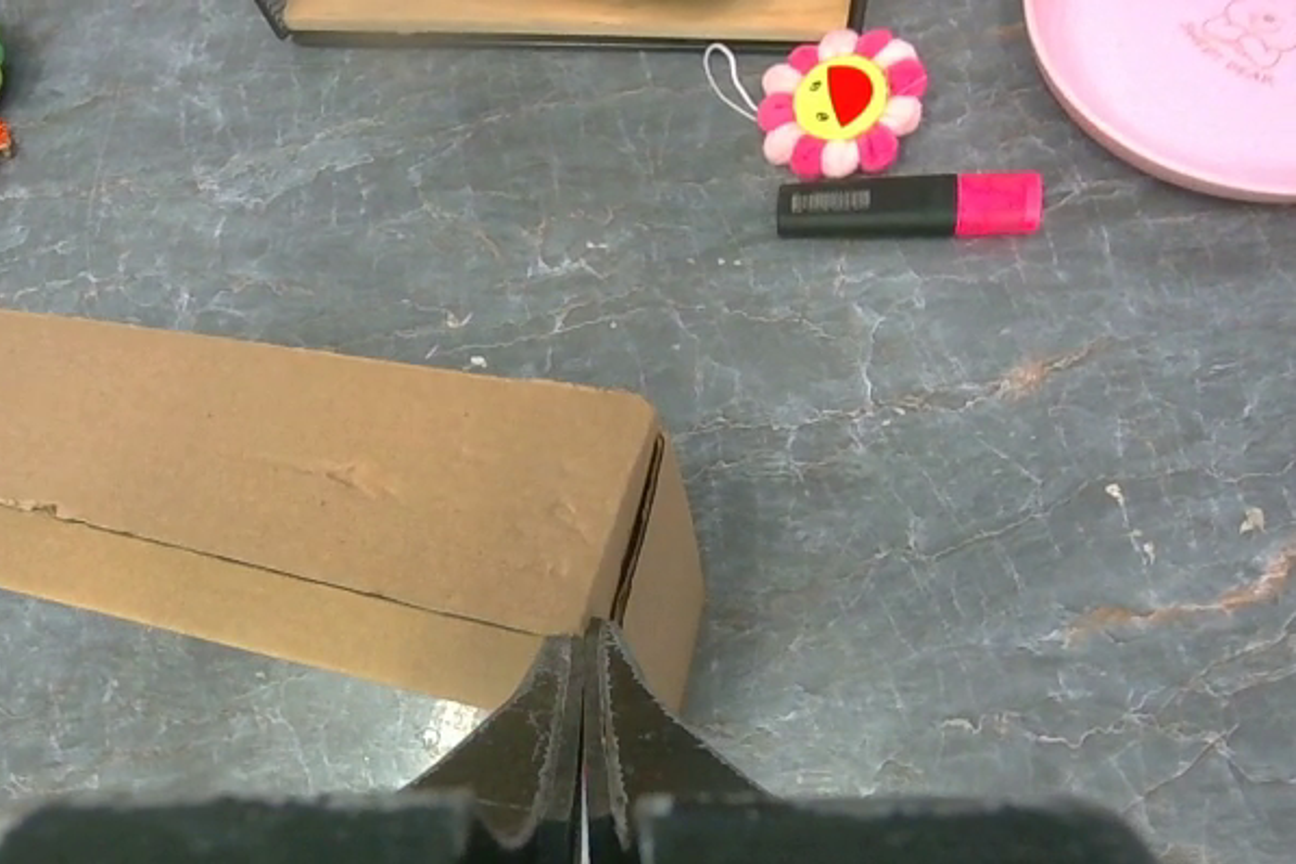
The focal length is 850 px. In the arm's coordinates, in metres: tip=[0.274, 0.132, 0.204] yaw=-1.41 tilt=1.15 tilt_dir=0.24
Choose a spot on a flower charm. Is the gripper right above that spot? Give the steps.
Flower charm: pixel (841, 107)
Going straight down, the gripper lands at: (680, 711)
Error right in the picture ≈ 0.080 m
Error up in the picture ≈ 0.251 m
Picture right, in the arm's axes = (cos(yaw), sin(yaw)) = (cos(-1.41), sin(-1.41)) = (0.160, -0.987)
Picture up, in the arm's axes = (-sin(yaw), cos(yaw)) = (0.987, 0.160)
Move = error right × picture right + error up × picture up = 0.080 × (0.160, -0.987) + 0.251 × (0.987, 0.160) = (0.261, -0.039) m
Target = tip + move = (0.274, 0.132) + (0.261, -0.039) = (0.535, 0.093) m
Length of the move = √(0.261² + (-0.039)²) = 0.264 m
Lined up (within 0.02 m)? 0.264 ≥ 0.02, so no
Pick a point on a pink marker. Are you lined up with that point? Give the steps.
Pink marker: pixel (932, 205)
Going straight down, the gripper lands at: (680, 711)
Error right in the picture ≈ 0.113 m
Error up in the picture ≈ 0.201 m
Picture right, in the arm's axes = (cos(yaw), sin(yaw)) = (cos(-1.41), sin(-1.41)) = (0.160, -0.987)
Picture up, in the arm's axes = (-sin(yaw), cos(yaw)) = (0.987, 0.160)
Move = error right × picture right + error up × picture up = 0.113 × (0.160, -0.987) + 0.201 × (0.987, 0.160) = (0.216, -0.079) m
Target = tip + move = (0.274, 0.132) + (0.216, -0.079) = (0.490, 0.053) m
Length of the move = √(0.216² + (-0.079)²) = 0.230 m
Lined up (within 0.02 m)? 0.230 ≥ 0.02, so no
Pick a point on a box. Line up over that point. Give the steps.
Box: pixel (391, 522)
Going straight down, the gripper lands at: (680, 711)
Error right in the picture ≈ -0.040 m
Error up in the picture ≈ 0.026 m
Picture right, in the arm's axes = (cos(yaw), sin(yaw)) = (cos(-1.41), sin(-1.41)) = (0.160, -0.987)
Picture up, in the arm's axes = (-sin(yaw), cos(yaw)) = (0.987, 0.160)
Move = error right × picture right + error up × picture up = -0.040 × (0.160, -0.987) + 0.026 × (0.987, 0.160) = (0.019, 0.044) m
Target = tip + move = (0.274, 0.132) + (0.019, 0.044) = (0.293, 0.176) m
Length of the move = √(0.019² + 0.044²) = 0.048 m
Lined up to begin with (within 0.02 m)? 0.048 ≥ 0.02, so no
